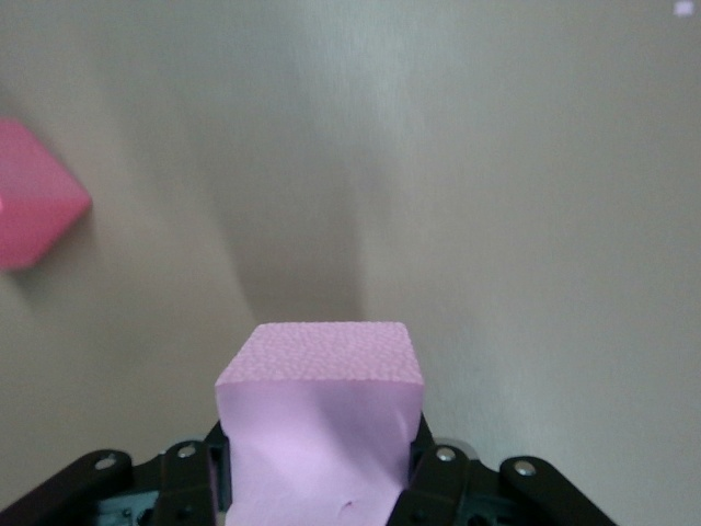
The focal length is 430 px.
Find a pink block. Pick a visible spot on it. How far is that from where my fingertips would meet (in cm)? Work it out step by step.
Where the fingertips would meet: pixel (327, 428), depth ≈ 16.4 cm
Pink block: pixel (320, 400), depth ≈ 12.2 cm
Forward = object depth - fingertip depth = 12.2 - 16.4 = -4.2 cm
Right of the fingertips ≈ 0.1 cm
Down from the fingertips ≈ -2.4 cm
Total distance = √(forward² + right² + down²) = √((-4.2)² + 0.1² + (-2.4)²) = 4.8 cm
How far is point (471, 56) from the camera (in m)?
0.22
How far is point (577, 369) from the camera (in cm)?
24.6
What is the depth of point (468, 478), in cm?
10.7
